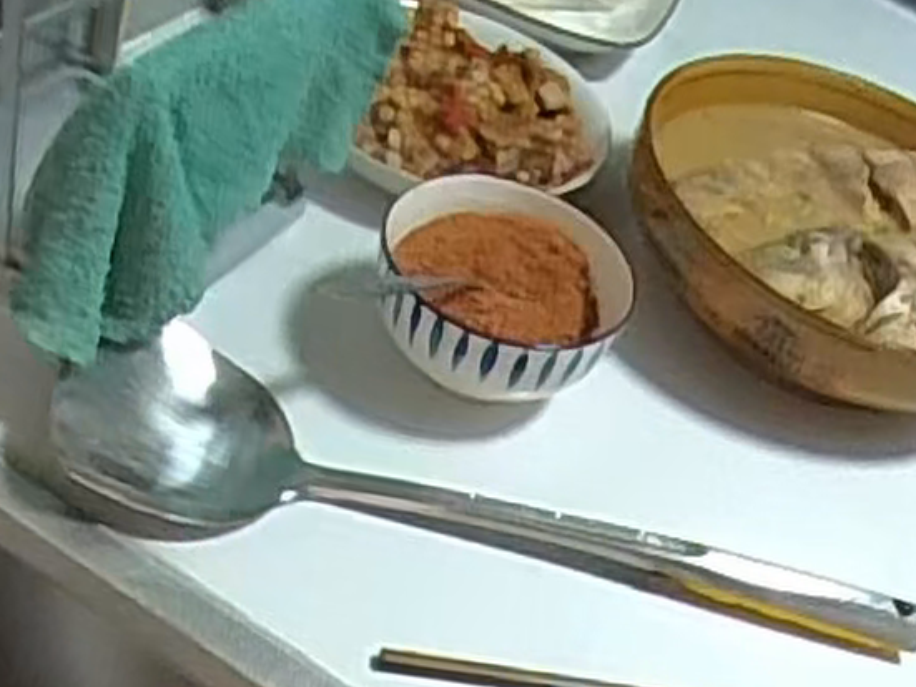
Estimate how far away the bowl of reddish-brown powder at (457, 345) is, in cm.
58.6
